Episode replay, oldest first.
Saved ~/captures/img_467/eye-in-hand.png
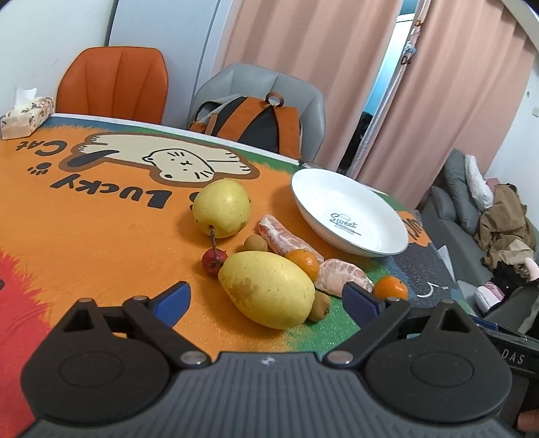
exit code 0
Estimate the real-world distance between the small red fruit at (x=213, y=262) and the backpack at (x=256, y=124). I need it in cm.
60.3 centimeters.
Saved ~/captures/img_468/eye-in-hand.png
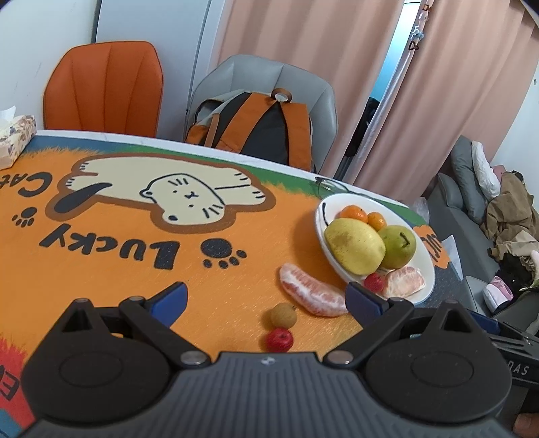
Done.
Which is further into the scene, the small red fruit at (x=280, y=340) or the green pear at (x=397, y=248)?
The green pear.
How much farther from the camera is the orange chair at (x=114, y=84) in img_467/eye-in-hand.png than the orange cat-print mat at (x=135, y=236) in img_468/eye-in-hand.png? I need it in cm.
50.6 centimeters.
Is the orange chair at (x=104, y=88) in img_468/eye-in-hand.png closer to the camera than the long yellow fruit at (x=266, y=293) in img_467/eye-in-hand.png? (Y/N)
N.
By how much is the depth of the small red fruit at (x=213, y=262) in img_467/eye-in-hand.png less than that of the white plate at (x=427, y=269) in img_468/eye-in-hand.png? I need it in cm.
9.0 centimeters.
